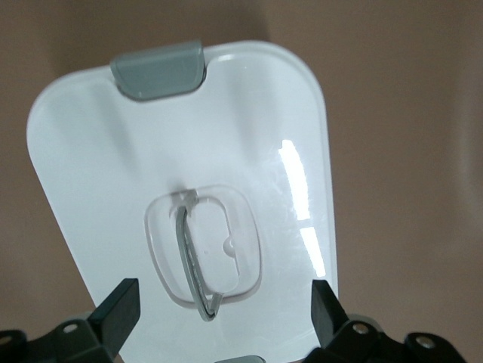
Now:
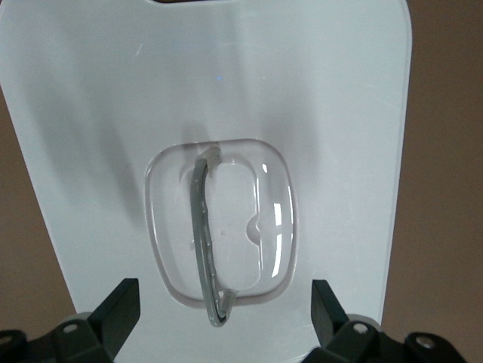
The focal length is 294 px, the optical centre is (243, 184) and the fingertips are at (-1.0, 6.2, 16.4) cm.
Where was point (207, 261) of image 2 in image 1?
[193, 275]
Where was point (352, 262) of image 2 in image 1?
[305, 262]
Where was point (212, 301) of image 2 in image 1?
[201, 303]
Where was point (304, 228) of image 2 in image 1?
[265, 242]
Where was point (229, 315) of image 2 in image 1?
[218, 312]
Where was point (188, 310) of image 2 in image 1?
[186, 311]
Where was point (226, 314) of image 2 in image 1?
[215, 311]
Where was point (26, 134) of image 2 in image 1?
[51, 189]
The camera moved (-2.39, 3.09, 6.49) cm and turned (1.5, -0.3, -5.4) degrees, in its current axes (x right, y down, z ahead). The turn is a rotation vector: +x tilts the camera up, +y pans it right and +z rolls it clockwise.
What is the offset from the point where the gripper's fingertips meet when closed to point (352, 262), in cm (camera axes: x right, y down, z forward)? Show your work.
Match in image 1: (305, 262)
Lens distortion: small
With the camera's turn undone = (305, 262) rotated by (-1.5, 0.3, 5.4) degrees = (299, 276)
Shift in x = 299 - 352 = -53 px
Pixels from centre = 299 - 243 = 56 px
Depth = (focal length × move right - pixels from centre × move ahead) / shift = (294 × (-2.39) - 56 × 6.49) / (-53) = (-702.66 - 363.44) / (-53) = -1066.1 / (-53) = 20.1 cm
Right of the camera = (x - centre x) × depth / focal length = (352 - 243) × 20.1 / 294 = 7.5 cm
Down from the camera = (y - centre y) × depth / focal length = (262 - 184) × 20.1 / 294 = 5.3 cm
Offset = (right, down, depth) - fingertips = (7.5, 5.3, 20.1) - (-1.0, 6.2, 16.4) = (8.5, -0.9, 3.7) cm
Between the fingers? no
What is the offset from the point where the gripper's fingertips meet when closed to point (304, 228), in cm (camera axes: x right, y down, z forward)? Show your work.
Match in image 1: (265, 242)
Lens distortion: small
With the camera's turn undone = (265, 242) rotated by (-1.5, 0.3, 5.4) degrees = (261, 252)
Shift in x = 261 - 304 = -43 px
Pixels from centre = 261 - 243 = 18 px
Depth = (focal length × move right - pixels from centre × move ahead) / shift = (294 × (-2.39) - 18 × 6.49) / (-43) = (-702.66 - 116.82) / (-43) = -819.48 / (-43) = 19.1 cm
Right of the camera = (x - centre x) × depth / focal length = (304 - 243) × 19.1 / 294 = 4.0 cm
Down from the camera = (y - centre y) × depth / focal length = (228 - 184) × 19.1 / 294 = 2.9 cm
Offset = (right, down, depth) - fingertips = (4.0, 2.9, 19.1) - (-1.0, 6.2, 16.4) = (5.0, -3.3, 2.7) cm
Between the fingers? no
